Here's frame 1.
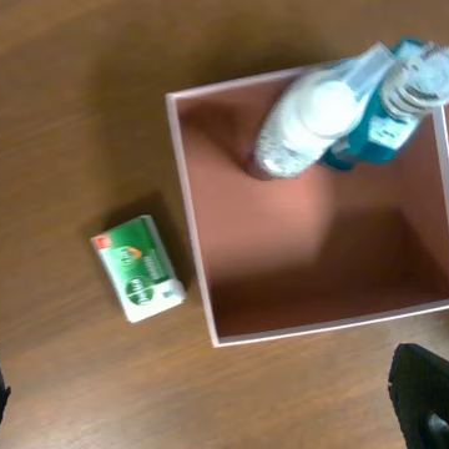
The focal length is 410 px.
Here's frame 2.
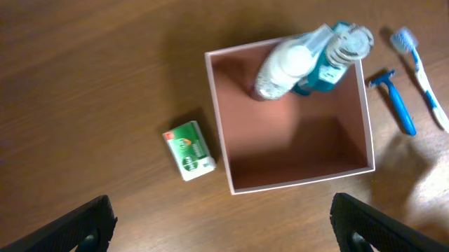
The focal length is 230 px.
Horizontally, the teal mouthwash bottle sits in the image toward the right.
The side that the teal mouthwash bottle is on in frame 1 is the right.
